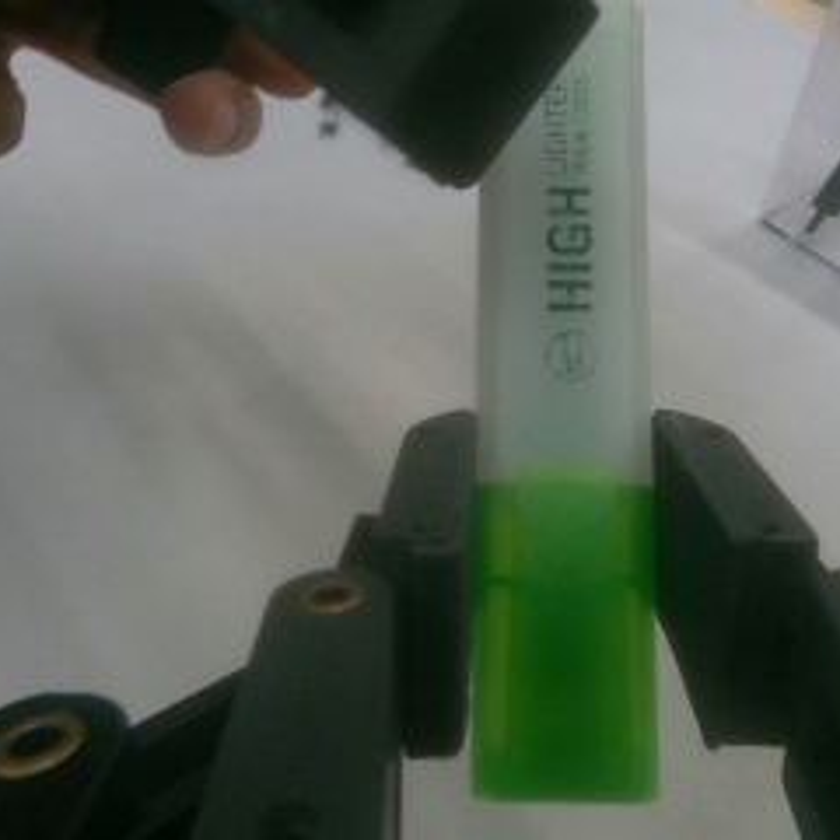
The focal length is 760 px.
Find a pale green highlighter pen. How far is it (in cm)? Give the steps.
Location: (565, 649)
Opposite edges: (477, 400), (649, 400)
Size in the image = 649 - 477 = 172 px
Actual size ≈ 1.9 cm
Distance = focal length × actual size / size in the image = 760 × 1.9 / 172 = 8.4 cm
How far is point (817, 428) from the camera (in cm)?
22.5
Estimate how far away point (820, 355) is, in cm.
24.7
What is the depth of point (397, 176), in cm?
30.3
